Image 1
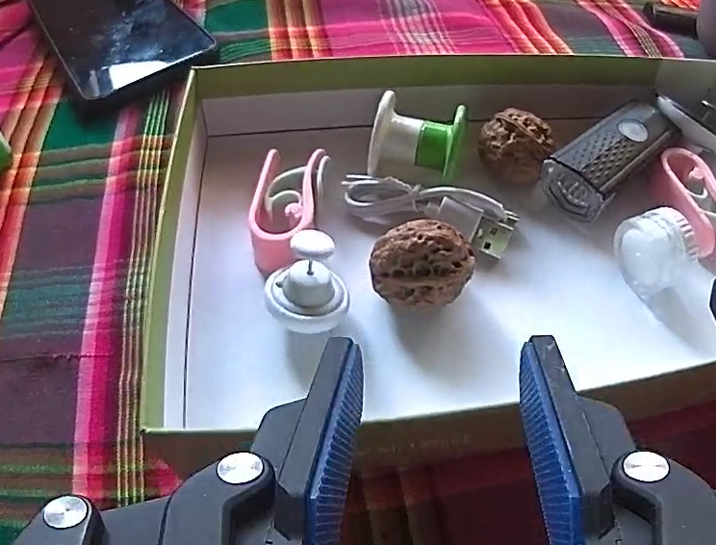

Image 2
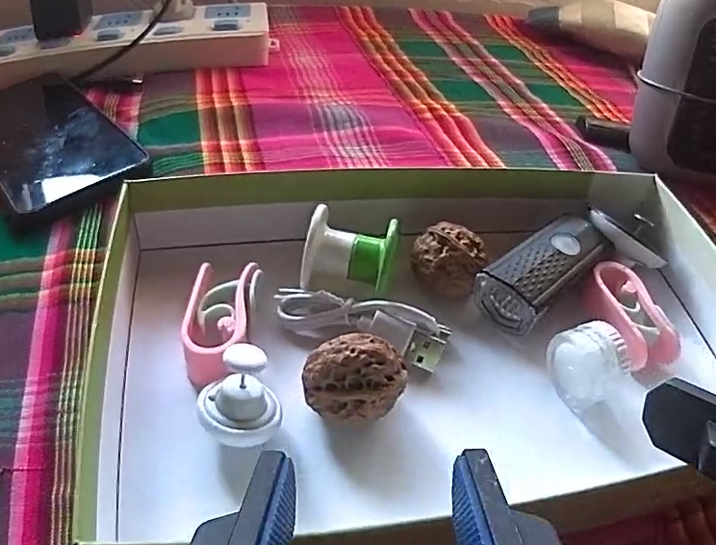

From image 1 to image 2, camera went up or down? up
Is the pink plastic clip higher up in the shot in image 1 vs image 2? yes
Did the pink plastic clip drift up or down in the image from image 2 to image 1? up
